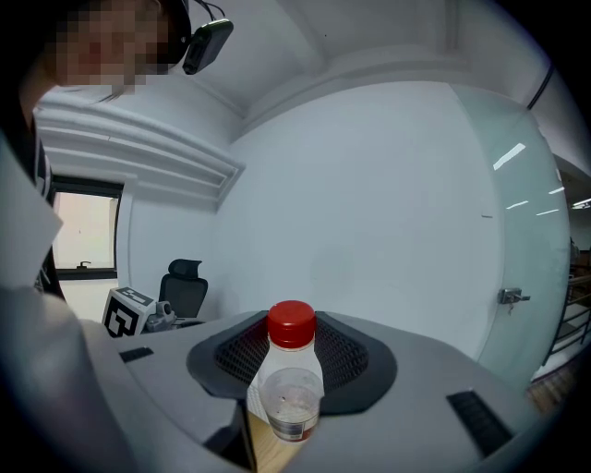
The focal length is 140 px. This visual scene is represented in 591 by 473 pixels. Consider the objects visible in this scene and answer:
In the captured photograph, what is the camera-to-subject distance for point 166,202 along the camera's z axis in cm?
107.5

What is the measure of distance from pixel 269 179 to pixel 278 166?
131mm

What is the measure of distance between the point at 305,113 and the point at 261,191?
78.9 cm

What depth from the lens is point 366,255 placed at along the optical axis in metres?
0.729

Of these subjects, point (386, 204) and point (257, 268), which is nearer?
point (386, 204)

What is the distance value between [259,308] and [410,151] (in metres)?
1.561

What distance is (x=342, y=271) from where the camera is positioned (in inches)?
31.23

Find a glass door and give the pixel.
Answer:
[530, 276]

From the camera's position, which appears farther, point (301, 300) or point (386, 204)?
point (301, 300)

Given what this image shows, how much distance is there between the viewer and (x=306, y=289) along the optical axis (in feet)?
2.969

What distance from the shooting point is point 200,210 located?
1.389m

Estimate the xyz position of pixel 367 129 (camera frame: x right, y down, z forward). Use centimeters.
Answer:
(47.8, -72.3, 70.7)

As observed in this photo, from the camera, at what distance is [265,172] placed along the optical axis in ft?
3.708

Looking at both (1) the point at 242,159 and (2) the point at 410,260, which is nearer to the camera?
(2) the point at 410,260

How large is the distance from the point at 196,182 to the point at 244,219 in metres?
0.741

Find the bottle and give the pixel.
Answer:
(288,389)

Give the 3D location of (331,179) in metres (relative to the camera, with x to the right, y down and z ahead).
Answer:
(0.234, -0.392, 0.839)

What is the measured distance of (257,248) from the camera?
114.5 cm

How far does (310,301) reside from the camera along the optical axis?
34.82 inches
